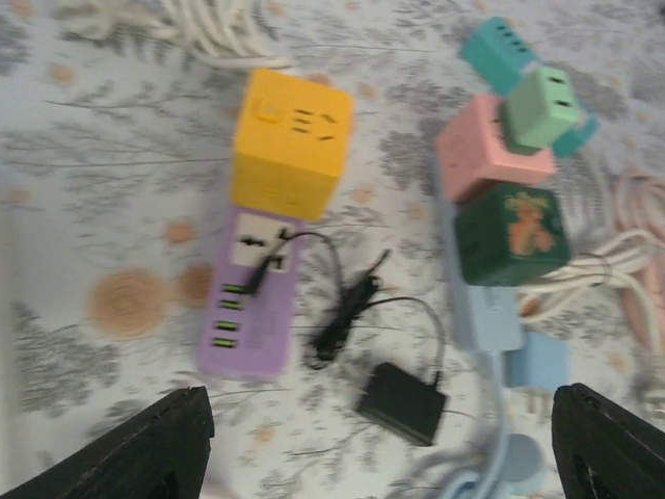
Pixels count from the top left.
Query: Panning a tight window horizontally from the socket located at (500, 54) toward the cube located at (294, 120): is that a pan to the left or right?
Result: Left
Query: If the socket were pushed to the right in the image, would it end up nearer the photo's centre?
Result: No
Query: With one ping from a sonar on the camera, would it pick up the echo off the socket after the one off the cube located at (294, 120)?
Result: Yes
